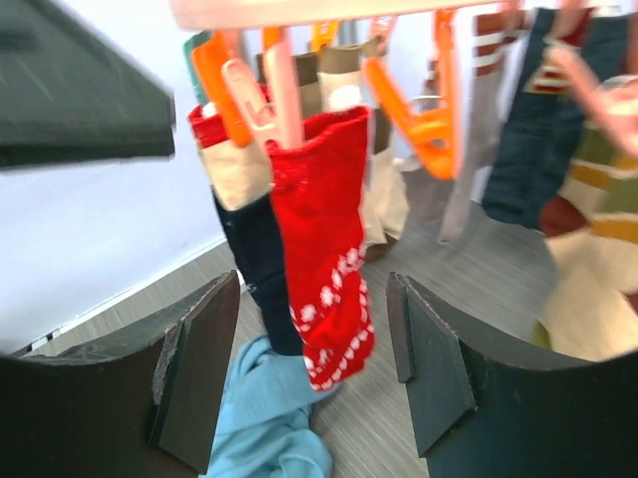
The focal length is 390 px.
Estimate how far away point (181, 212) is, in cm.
67.3
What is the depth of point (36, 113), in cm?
9.9
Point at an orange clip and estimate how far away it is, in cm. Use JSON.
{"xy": [211, 55], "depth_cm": 19.6}
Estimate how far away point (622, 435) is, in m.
0.04
